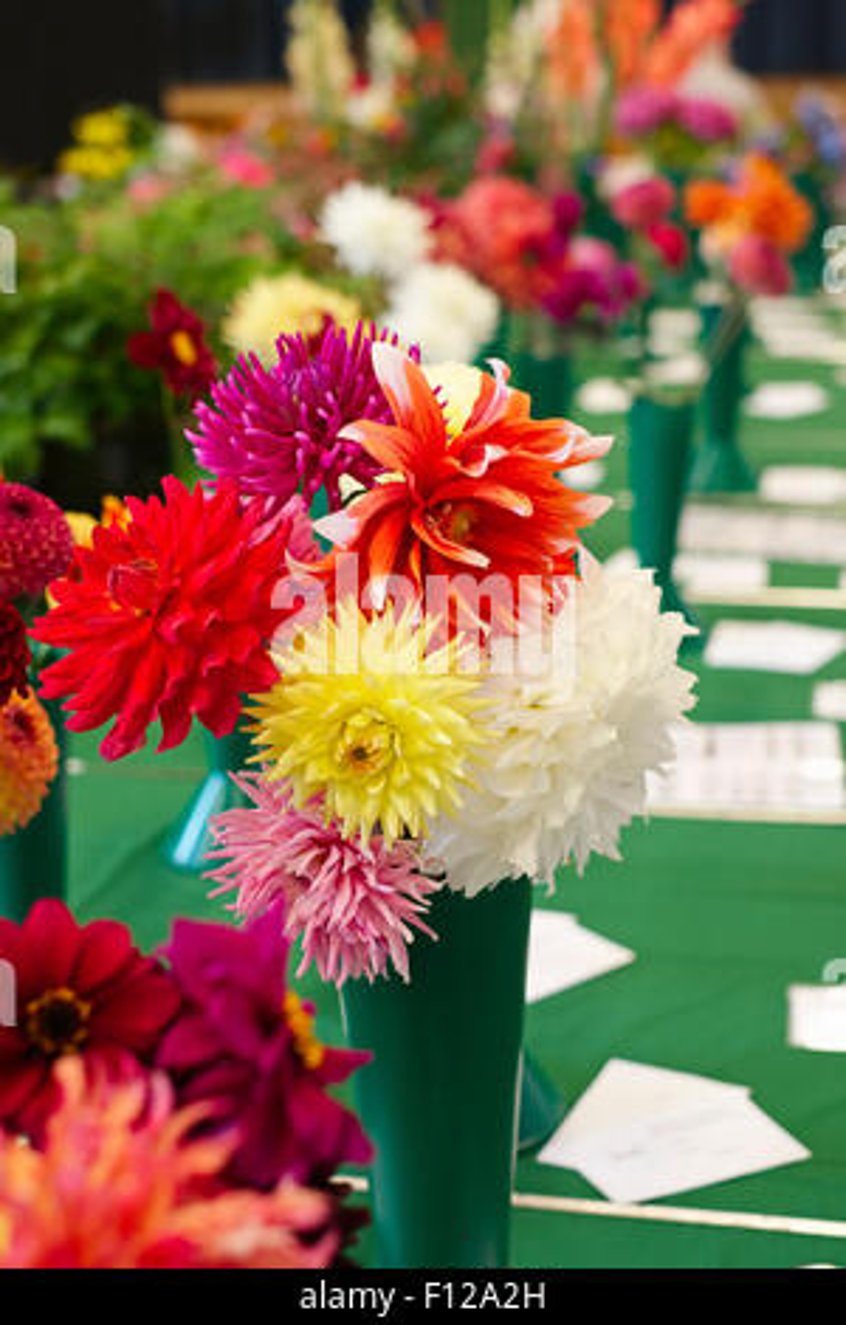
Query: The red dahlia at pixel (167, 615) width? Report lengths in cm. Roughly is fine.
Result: Just about 13 centimetres.
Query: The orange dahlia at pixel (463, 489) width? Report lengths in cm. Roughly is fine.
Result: About 13 centimetres across.
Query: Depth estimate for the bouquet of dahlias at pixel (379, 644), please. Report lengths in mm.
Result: Roughly 1219 millimetres from the viewpoint.
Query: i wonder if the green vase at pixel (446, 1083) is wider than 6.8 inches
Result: no
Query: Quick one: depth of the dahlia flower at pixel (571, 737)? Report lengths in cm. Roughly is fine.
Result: Approximately 125 centimetres.
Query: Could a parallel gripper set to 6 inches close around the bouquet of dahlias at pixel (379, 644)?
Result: no
